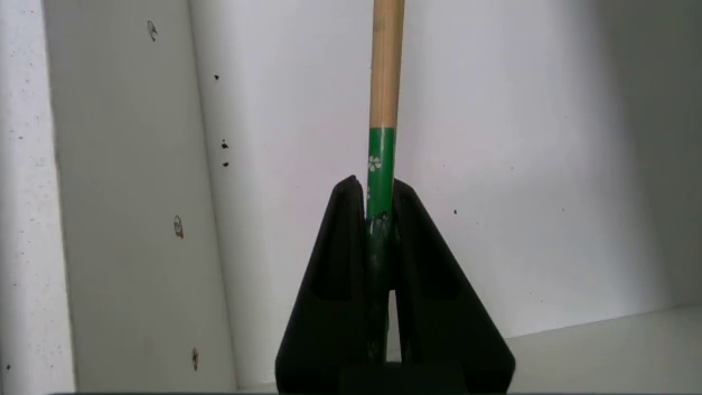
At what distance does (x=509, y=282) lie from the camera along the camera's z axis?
0.24 m

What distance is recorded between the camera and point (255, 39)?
0.25 m

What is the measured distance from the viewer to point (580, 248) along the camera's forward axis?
0.24 meters

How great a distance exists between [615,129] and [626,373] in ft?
0.53

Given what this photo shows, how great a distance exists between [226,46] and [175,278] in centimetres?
16.5

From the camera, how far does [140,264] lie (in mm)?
143

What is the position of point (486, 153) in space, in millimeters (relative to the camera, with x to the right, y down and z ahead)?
(91, -29, 248)

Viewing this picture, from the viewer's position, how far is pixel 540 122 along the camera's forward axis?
25.1 cm

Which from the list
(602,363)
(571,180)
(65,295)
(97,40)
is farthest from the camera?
(571,180)

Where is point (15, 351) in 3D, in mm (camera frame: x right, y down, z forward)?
(-93, 43, 98)

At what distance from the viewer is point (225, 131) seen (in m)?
0.25

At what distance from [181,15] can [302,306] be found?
0.785 ft

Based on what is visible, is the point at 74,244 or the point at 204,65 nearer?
the point at 74,244

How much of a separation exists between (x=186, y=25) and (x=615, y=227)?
31.9cm

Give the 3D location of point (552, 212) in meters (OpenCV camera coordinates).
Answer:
(0.134, 0.010, 0.244)

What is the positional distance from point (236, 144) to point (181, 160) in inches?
1.97

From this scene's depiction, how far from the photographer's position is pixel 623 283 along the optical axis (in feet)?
0.79

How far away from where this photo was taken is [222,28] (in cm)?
25.3

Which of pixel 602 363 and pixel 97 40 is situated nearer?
pixel 97 40

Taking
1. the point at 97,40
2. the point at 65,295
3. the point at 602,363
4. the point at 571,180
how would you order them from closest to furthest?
the point at 65,295 → the point at 97,40 → the point at 602,363 → the point at 571,180

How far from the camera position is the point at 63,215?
0.10 metres

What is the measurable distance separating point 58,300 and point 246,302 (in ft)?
0.47

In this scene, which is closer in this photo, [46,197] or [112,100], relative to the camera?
[46,197]
